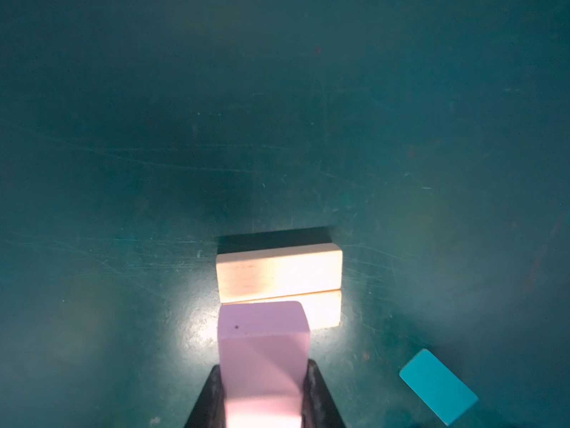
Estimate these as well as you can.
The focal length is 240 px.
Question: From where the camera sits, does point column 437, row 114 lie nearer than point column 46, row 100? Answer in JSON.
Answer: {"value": false}

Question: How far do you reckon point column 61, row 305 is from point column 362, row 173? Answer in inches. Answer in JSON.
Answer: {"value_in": 7.9}

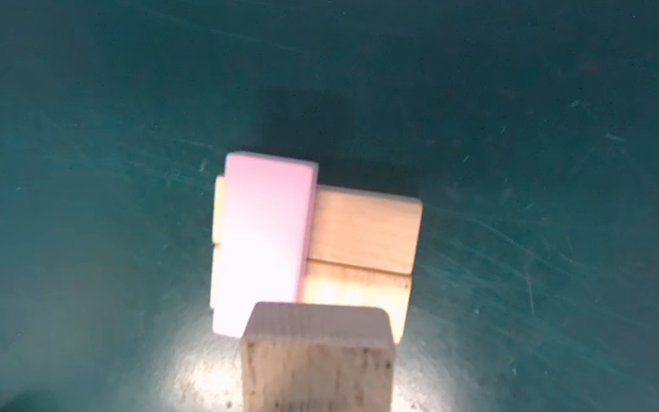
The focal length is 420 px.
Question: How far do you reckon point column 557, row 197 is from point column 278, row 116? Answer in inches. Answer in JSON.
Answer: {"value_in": 4.1}

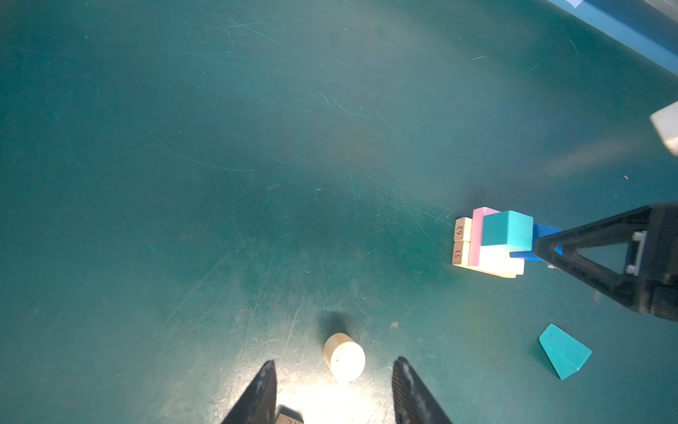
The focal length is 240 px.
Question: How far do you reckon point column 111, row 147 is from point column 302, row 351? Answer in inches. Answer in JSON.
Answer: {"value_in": 9.0}

